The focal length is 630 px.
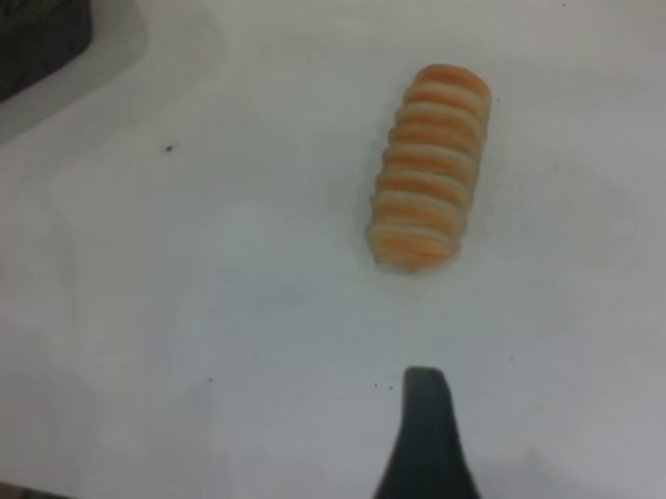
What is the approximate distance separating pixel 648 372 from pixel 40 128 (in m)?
0.461

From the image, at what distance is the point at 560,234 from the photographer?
426 mm

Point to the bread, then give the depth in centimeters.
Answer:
(429, 167), 40.3 centimeters

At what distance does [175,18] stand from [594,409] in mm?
420

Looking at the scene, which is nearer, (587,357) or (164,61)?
(587,357)

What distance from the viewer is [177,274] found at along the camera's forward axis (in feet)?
1.445

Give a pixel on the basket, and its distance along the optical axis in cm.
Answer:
[42,43], 46.7 cm

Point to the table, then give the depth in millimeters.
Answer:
(209,313), 429 millimeters

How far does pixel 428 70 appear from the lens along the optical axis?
1.420ft

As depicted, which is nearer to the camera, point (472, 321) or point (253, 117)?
point (472, 321)

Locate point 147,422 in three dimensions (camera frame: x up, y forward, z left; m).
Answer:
(-0.108, 0.409, 0.116)

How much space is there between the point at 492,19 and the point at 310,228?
0.707 ft

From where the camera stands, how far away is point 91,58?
1.659ft

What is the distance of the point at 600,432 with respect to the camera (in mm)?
384

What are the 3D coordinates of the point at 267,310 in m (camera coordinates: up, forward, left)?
(-0.038, 0.426, 0.040)

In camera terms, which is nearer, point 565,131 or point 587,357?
point 587,357

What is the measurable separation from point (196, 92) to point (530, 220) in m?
0.265

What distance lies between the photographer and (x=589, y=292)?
1.351ft

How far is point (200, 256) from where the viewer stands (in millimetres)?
443

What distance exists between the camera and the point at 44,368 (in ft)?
1.401
